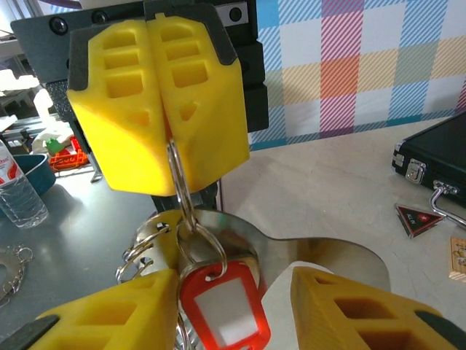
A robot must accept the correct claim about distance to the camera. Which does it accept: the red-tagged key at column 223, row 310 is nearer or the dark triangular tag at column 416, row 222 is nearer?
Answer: The red-tagged key is nearer
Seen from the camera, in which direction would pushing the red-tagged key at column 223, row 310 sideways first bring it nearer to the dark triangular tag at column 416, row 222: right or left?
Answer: Right
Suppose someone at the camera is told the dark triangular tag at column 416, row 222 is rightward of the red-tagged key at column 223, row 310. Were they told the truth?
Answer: Yes
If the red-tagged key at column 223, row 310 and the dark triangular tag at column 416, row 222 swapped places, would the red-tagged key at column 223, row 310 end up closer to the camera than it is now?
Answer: No
